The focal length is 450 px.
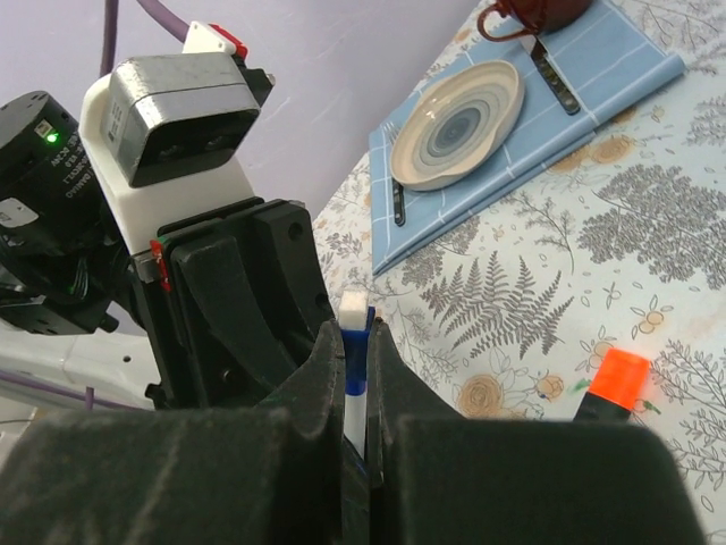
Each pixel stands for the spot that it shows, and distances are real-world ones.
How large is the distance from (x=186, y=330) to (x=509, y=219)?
1.091 ft

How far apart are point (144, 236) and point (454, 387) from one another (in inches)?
10.94

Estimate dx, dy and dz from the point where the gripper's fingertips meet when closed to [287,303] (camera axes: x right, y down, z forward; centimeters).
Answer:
(-3.0, -0.8, 3.6)

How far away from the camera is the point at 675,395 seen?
0.836 feet

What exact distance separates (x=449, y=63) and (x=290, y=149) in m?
0.280

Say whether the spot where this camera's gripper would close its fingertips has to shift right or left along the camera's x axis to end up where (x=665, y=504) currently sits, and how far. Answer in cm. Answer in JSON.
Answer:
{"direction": "right", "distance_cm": 2.2}

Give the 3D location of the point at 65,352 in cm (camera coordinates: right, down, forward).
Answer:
(-27.5, 6.9, 40.6)

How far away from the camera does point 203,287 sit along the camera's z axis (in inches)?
6.18

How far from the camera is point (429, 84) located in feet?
2.182

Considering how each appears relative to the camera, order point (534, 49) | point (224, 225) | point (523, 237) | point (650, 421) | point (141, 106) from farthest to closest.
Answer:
1. point (534, 49)
2. point (523, 237)
3. point (650, 421)
4. point (224, 225)
5. point (141, 106)

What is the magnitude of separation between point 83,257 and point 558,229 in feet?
1.129

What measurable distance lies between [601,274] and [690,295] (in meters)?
0.060

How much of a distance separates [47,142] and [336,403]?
0.178 m

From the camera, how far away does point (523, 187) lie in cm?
42.9

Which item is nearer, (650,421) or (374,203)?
(650,421)

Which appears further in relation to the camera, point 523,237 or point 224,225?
point 523,237

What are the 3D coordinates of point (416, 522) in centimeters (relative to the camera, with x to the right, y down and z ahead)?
(0.4, 1.7, 3.1)

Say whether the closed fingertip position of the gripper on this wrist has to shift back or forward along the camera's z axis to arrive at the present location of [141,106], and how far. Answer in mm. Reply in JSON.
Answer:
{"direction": "back", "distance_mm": 22}

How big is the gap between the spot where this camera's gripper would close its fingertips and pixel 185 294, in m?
0.066

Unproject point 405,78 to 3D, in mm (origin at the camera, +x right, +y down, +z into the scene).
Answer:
(71, -334, 748)

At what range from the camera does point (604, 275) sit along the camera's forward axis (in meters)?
0.324

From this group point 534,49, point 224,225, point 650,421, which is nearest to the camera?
point 224,225

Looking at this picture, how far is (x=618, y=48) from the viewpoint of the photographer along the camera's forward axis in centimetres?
42.7

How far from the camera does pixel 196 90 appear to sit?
0.137 m

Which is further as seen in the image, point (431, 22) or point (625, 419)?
point (431, 22)

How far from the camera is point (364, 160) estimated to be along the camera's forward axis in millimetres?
712

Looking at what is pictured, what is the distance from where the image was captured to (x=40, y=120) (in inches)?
7.05
